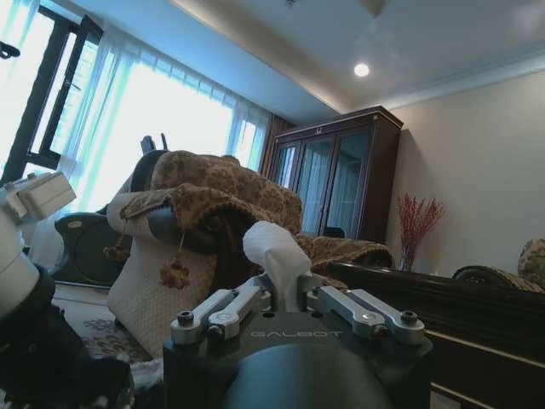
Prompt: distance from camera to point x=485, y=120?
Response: Point x=485, y=120 lies at roughly 277.1 cm from the camera.

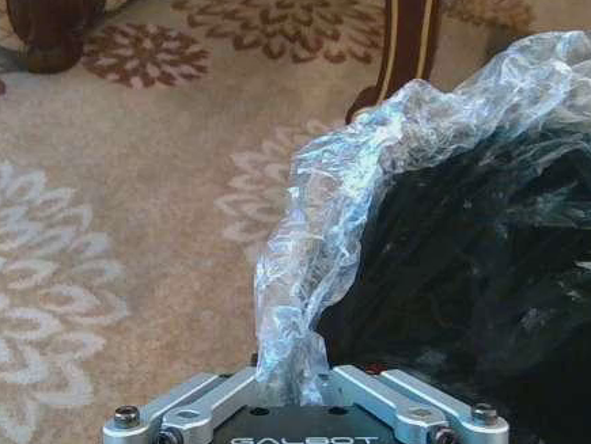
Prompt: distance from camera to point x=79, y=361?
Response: Point x=79, y=361 lies at roughly 50.2 cm from the camera.

